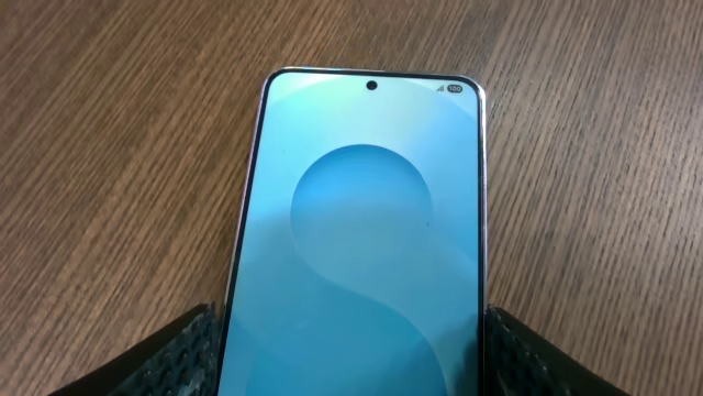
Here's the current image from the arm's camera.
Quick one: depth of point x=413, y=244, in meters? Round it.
0.10 meters from the camera.

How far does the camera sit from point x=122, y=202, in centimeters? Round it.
11 centimeters.

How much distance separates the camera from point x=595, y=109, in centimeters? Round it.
12 centimeters.

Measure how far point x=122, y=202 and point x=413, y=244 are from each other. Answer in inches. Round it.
That's roughly 4 inches.

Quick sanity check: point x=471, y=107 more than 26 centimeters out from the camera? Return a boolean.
False

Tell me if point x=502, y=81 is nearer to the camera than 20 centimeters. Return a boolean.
True

